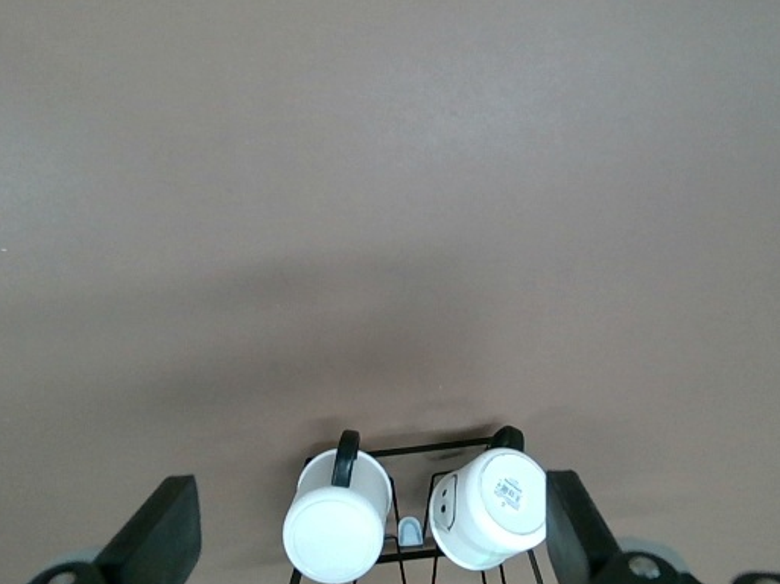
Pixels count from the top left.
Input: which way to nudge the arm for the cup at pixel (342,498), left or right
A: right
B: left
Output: B
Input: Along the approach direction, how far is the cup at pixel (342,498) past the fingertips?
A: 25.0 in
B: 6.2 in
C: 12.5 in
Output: C
